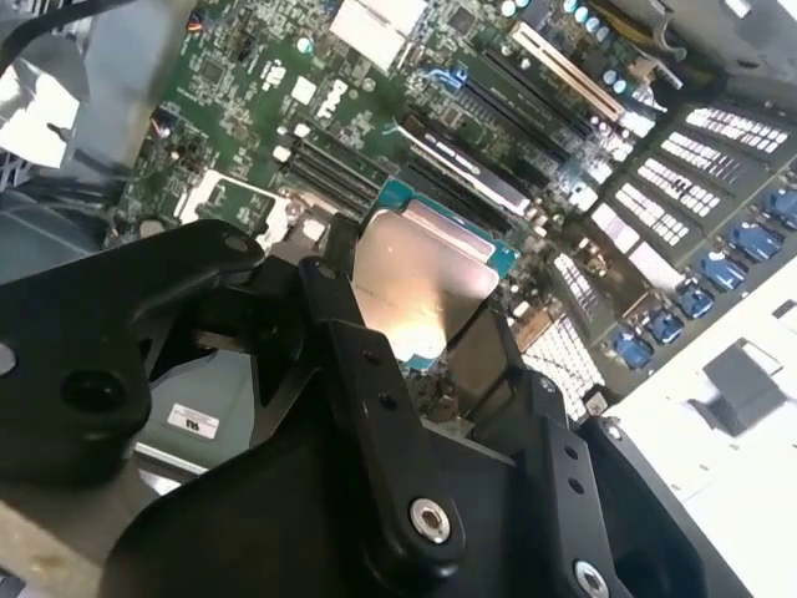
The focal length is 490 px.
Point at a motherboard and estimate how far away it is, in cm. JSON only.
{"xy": [303, 102], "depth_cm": 31.7}
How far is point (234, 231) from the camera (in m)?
0.11
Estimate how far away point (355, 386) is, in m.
0.08
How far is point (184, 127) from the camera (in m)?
0.33
